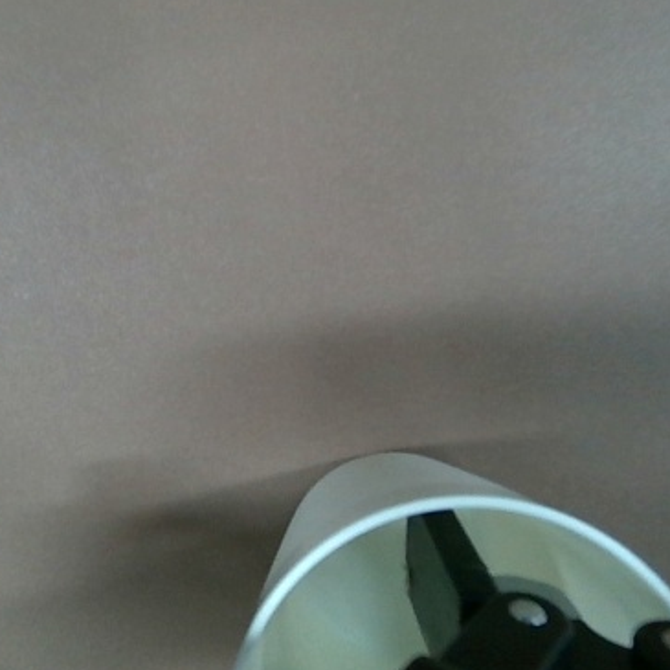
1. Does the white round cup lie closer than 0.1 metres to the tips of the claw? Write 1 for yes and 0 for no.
1
